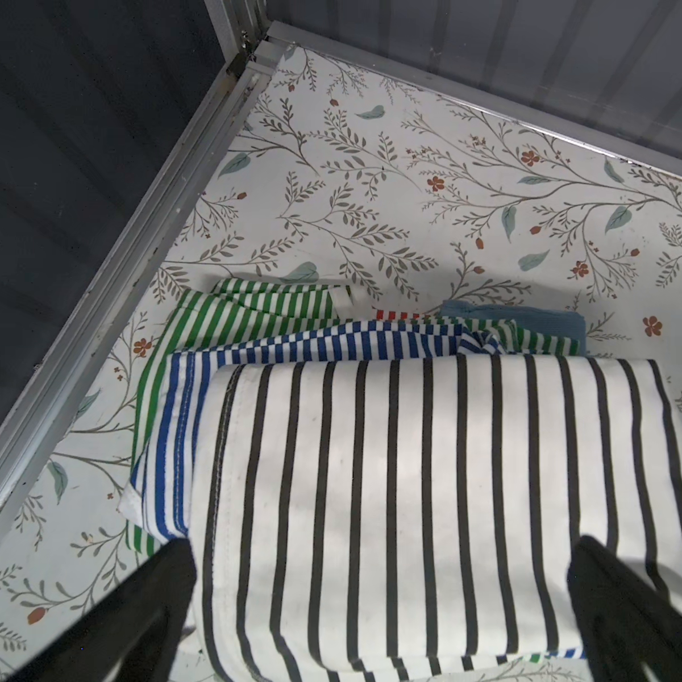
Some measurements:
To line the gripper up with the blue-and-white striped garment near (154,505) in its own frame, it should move 0.123 m to the left and 0.082 m down.
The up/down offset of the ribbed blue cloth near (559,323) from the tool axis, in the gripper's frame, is 0.021 m down.
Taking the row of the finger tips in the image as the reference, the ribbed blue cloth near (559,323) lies above it.
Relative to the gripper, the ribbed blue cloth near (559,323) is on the right.
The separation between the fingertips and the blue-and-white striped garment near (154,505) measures 0.171 m.
